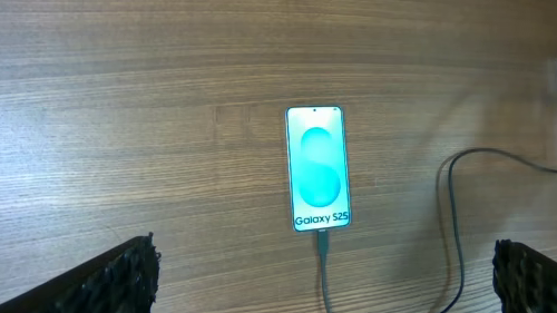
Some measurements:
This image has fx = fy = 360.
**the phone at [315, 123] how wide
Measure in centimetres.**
7.2 cm

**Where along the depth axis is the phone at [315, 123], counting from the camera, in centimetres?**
43.6 cm

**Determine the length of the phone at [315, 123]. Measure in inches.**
5.7 in

